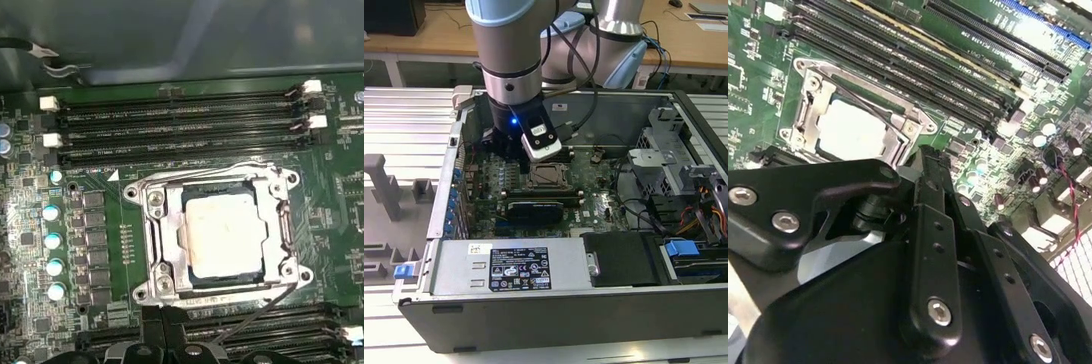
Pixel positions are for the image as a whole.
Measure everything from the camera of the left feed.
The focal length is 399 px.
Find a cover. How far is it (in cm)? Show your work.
Pixel: (155, 248)
Opposite edges: (213, 169), (225, 304)
Span in pixels = √((225 - 213)² + (304 - 169)²) = 136 px
Actual span ≈ 7.5 cm
Distance = focal length × actual span / span in pixels = 399 × 7.5 / 136 = 22.0 cm
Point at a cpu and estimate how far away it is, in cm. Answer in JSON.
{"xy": [225, 238], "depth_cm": 21.6}
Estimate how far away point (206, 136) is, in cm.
22.9
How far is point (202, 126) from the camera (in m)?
0.231
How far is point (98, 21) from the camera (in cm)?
16.8
